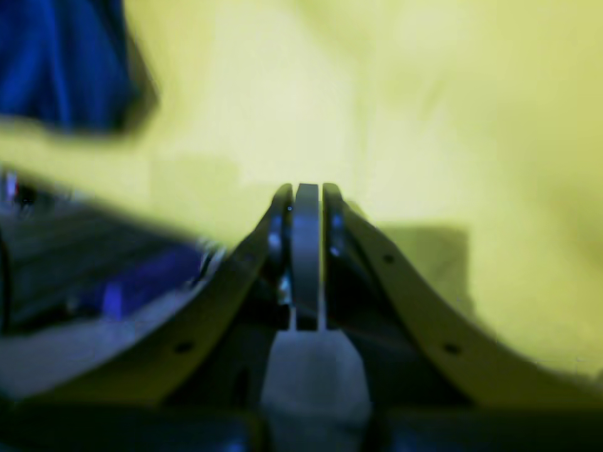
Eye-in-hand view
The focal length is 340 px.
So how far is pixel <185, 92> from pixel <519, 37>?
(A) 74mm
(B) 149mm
(B)
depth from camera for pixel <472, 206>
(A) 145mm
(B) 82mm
(A)
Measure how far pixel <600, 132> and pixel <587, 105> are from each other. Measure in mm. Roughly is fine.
12mm.
